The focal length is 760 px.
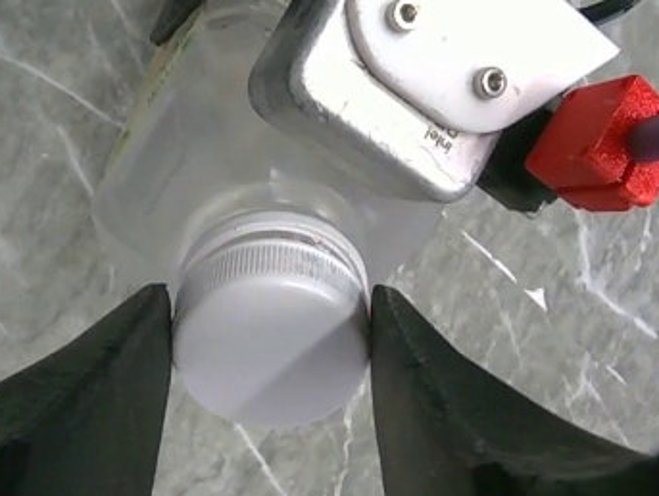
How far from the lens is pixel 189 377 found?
147 mm

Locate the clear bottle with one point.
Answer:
(170, 166)

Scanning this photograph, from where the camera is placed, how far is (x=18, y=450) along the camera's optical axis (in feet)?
0.24

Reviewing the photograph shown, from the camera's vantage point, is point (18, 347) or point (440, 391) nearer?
point (440, 391)

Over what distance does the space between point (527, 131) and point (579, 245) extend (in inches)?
15.84

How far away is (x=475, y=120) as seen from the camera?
130 mm

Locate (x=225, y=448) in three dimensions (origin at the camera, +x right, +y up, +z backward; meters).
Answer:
(-0.063, -0.120, -0.458)

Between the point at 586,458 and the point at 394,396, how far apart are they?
4.6cm

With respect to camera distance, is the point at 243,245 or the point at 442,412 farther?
the point at 243,245

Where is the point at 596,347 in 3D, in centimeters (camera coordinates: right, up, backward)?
(19.2, -7.1, -55.6)

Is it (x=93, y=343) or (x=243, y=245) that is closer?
(x=93, y=343)

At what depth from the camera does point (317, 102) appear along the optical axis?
0.403ft

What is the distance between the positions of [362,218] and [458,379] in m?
0.08

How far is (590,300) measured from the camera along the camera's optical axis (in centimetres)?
53.9

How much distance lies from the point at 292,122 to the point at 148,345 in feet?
0.15

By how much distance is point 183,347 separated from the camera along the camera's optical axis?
0.470ft

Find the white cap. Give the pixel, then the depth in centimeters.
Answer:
(271, 341), 14.3 centimeters

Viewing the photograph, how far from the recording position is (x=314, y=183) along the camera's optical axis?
6.30 inches

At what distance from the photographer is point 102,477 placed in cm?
9.9
